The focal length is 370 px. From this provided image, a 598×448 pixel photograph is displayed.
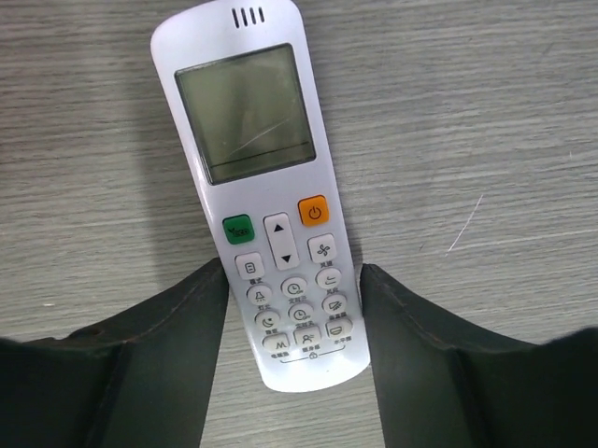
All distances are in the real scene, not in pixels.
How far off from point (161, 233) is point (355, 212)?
78mm

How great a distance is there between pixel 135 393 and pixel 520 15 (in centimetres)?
16.7

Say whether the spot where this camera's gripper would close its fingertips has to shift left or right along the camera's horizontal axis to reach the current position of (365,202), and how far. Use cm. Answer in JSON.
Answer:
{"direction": "right", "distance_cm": 2.9}

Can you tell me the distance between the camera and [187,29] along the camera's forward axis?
0.345 ft

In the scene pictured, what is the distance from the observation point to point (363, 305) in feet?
0.45

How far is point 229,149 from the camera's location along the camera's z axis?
0.384 feet

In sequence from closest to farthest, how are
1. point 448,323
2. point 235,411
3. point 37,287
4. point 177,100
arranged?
1. point 448,323
2. point 177,100
3. point 37,287
4. point 235,411

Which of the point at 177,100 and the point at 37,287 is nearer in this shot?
the point at 177,100

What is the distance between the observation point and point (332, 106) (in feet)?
0.44

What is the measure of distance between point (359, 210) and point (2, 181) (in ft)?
0.44

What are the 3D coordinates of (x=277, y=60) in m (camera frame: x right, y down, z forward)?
(-0.007, -0.050, 0.111)

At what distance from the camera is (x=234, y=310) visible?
15.9 centimetres

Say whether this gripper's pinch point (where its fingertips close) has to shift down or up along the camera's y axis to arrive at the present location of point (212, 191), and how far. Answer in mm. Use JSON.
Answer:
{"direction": "up", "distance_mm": 29}

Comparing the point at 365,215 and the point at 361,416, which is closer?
the point at 365,215

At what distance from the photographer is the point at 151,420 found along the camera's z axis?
7.4cm

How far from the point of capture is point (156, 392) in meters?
0.07

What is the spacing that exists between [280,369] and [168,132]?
10.0cm

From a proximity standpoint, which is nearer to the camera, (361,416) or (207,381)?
(207,381)

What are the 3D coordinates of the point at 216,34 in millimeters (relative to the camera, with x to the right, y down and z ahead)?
(-25, -56, 106)

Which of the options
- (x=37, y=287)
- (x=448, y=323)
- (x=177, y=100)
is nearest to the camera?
(x=448, y=323)

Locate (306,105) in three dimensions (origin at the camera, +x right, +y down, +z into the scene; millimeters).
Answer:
(2, -38, 116)

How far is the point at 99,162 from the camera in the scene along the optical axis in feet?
0.43

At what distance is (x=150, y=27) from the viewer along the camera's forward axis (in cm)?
12.0

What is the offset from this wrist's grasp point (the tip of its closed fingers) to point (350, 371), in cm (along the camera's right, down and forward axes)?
(2.3, 4.3, 0.0)

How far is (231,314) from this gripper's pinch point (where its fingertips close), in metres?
0.04

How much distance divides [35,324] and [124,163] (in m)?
0.08
